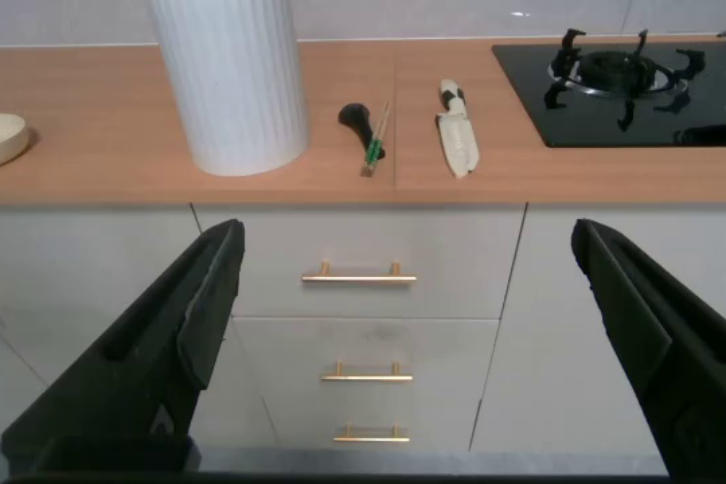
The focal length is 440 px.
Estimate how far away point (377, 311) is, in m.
0.629
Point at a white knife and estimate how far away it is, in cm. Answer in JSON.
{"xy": [459, 127], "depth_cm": 55.7}
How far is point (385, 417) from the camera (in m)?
0.849
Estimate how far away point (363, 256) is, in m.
0.555
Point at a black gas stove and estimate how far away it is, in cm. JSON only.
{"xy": [650, 88], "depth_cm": 64.6}
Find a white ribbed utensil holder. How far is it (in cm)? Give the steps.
Pixel: (234, 81)
Opposite edges: (173, 91), (300, 73)
Size in pixels = √((300 − 173)² + (91 − 73)²) = 128 px
Physical size ≈ 13.2 cm
Depth = focal length × physical size ÷ size in pixels = 440 × 13.2 ÷ 128 = 45.4 cm
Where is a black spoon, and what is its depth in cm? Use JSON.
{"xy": [354, 118], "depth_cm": 57.1}
